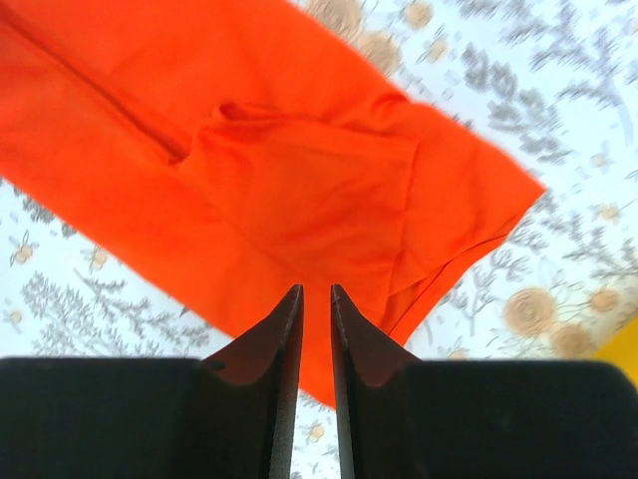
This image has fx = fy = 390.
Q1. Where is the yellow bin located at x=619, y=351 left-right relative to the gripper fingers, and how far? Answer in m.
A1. 0.220 metres right

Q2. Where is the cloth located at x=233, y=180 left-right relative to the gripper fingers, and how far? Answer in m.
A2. 0.060 metres left

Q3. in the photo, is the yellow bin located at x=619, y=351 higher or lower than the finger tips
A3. lower

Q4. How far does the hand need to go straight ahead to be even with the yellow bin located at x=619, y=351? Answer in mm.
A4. 41 millimetres

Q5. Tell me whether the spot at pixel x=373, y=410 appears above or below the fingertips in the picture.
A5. below

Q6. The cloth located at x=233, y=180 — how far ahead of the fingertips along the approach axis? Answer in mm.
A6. 131 millimetres

